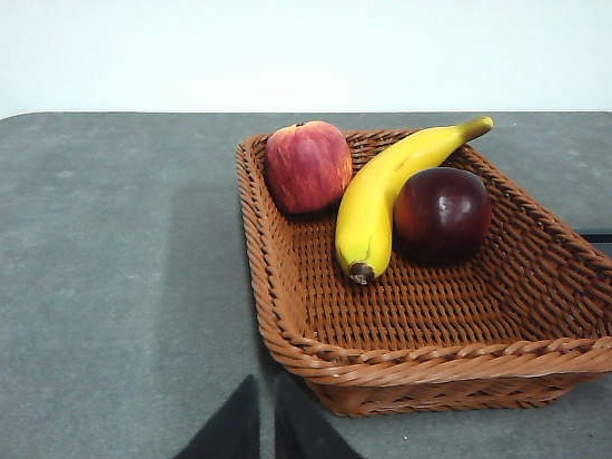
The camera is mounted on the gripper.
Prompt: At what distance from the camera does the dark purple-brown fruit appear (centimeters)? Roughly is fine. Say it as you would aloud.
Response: Thirty-three centimetres.

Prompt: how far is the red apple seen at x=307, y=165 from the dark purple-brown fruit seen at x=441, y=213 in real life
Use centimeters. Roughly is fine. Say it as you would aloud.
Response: Eleven centimetres.

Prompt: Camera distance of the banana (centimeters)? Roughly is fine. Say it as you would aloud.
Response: Thirty-seven centimetres.

